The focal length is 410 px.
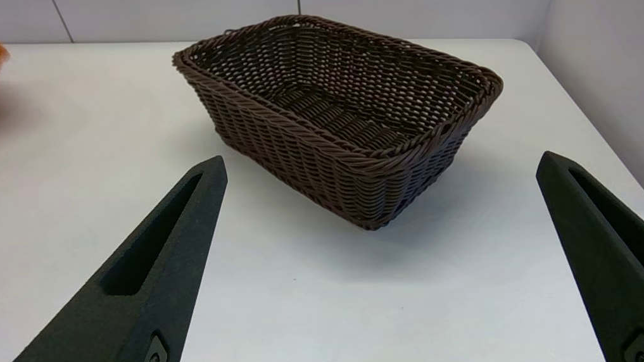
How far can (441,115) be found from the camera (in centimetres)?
44.5

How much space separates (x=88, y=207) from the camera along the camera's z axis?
1.345ft

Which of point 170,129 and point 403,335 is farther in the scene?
point 170,129

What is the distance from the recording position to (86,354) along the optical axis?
0.063 metres

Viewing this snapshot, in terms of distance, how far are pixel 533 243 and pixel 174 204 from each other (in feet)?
1.184

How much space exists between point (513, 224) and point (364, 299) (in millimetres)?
172

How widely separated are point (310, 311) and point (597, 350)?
214 mm

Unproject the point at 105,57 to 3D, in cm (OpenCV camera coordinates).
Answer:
(-39.2, -22.5, 71.4)

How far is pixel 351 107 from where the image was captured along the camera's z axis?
52.9cm

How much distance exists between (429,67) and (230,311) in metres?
0.314

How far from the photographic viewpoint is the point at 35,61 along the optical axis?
71.0cm

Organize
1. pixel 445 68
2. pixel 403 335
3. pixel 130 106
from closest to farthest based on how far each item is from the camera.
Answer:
pixel 403 335 → pixel 445 68 → pixel 130 106

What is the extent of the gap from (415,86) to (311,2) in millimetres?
335

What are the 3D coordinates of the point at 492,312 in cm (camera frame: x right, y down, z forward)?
(13.5, 10.4, 31.7)

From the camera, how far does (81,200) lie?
418mm

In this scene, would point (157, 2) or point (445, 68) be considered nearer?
point (445, 68)

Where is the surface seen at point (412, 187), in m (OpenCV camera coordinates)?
(0.081, 0.006, 0.371)

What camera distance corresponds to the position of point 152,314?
7.6cm

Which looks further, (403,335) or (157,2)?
(157,2)

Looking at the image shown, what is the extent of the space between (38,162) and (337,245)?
1.253 feet

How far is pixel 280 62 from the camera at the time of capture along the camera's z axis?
0.542 meters

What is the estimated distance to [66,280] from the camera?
33.9cm

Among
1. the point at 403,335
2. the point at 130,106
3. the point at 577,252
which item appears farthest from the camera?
the point at 130,106
